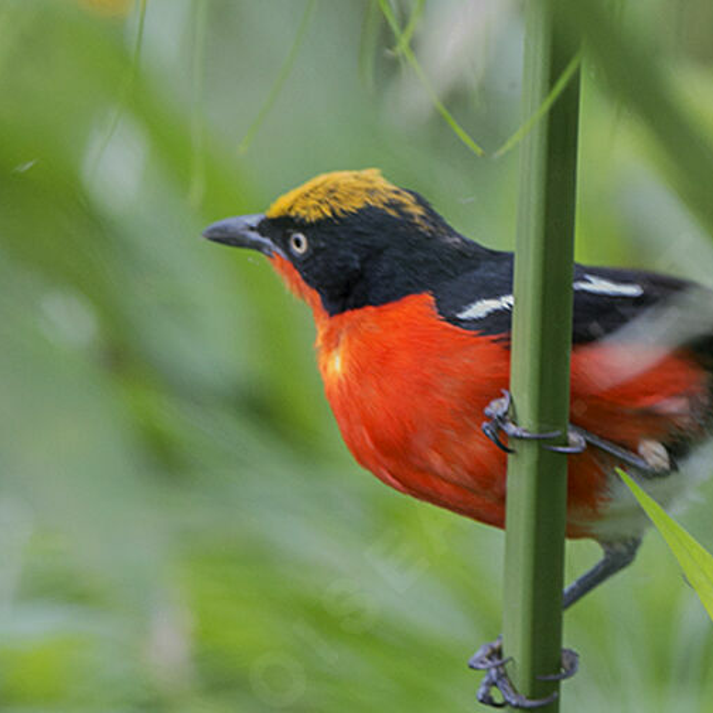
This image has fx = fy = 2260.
Estimate the true distance between the green plant stem seen at column 531, row 609 and the bird seen at column 460, row 364.
[A] 9 centimetres
[B] 15 centimetres
[C] 6 centimetres
[D] 24 centimetres
Answer: [A]
For this image, determine the depth of the green plant stem seen at column 531, row 609.
[A] 25 centimetres
[B] 54 centimetres
[C] 11 centimetres
[D] 5 centimetres
Answer: [B]
What's the spatial distance between the point at column 698, row 423 and the point at column 518, row 644?
[A] 4 centimetres
[B] 11 centimetres
[C] 7 centimetres
Answer: [B]
